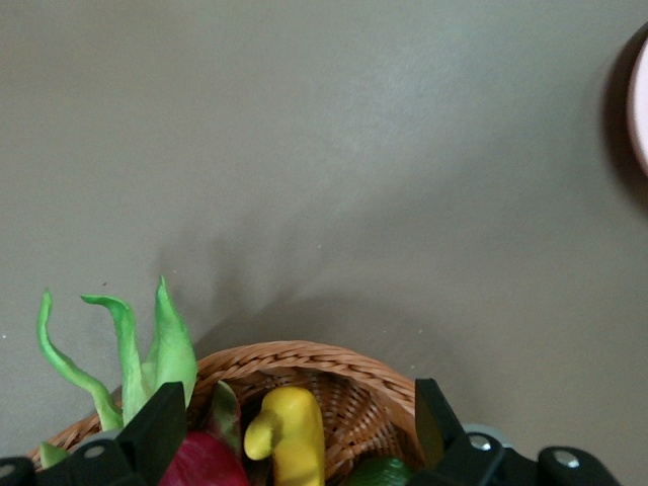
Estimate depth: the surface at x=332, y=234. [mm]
305 millimeters
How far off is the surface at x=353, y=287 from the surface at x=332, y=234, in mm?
44 millimeters
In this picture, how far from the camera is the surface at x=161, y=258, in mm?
298 millimeters
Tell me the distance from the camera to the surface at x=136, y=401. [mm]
206 millimeters
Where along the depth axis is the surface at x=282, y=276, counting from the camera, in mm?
304 millimeters
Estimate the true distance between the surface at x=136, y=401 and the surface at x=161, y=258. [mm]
119 millimeters
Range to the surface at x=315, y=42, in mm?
296 millimeters
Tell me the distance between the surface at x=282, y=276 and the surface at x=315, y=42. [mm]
181 millimeters
